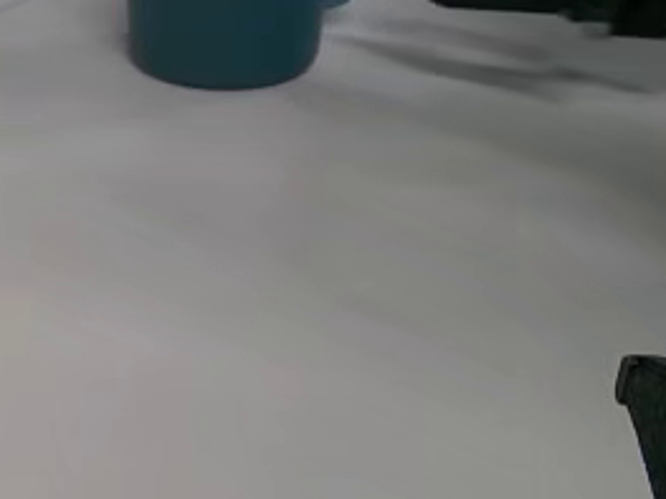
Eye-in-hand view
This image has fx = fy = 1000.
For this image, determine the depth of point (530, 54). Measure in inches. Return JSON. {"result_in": 16.7}
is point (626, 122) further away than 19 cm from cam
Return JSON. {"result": true}
